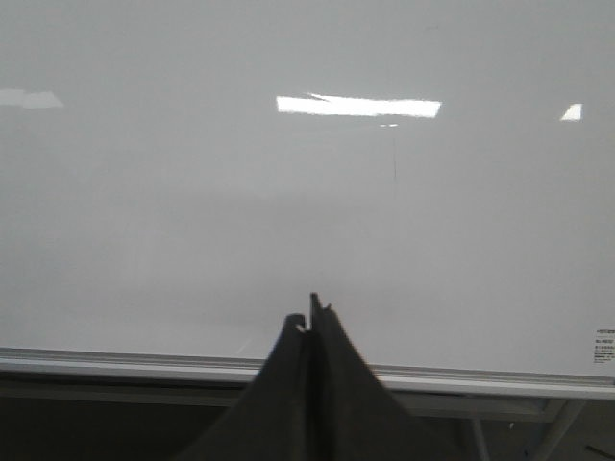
Check whether the distance from the camera to the small label at pixel [602, 346] is below 20 centimetres. Answer yes or no.
Answer: no
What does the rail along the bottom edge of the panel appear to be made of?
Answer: The rail appears to be made of metal.
If I drew a straight line from the small label at pixel [602, 346] to point [389, 440], how long would it be?
Answer: 39.5 centimetres
What depth does the camera see point [39, 290] at?
Answer: 36.6 centimetres
I want the one farther from the camera, point [369, 44] or point [240, 370].
Answer: point [240, 370]
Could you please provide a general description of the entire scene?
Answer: A broad, smooth white panel resembling a whiteboard fills most of the view, with bright reflections of light near its top. A pale rail runs along its lower edge, above a dark area. A dark, blurry, pointed shape, possibly part of the gripper, rises from the bottom centre in front of the panel.
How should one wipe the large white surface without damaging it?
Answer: Gently, with a soft, clean cloth.
